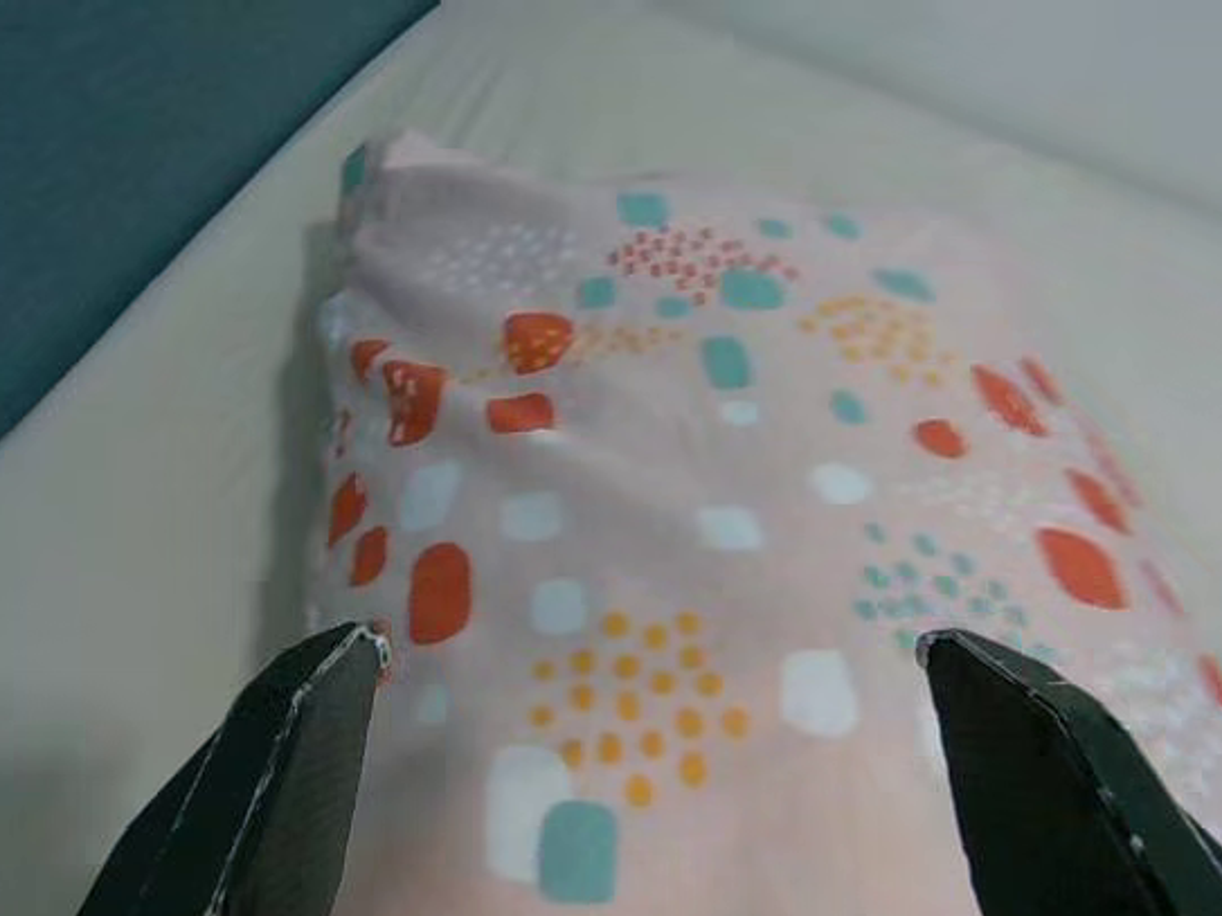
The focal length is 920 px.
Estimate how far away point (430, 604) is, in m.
0.270
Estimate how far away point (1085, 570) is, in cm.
27.5
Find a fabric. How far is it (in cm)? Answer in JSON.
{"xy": [683, 444], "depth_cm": 28.1}
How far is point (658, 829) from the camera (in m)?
0.219
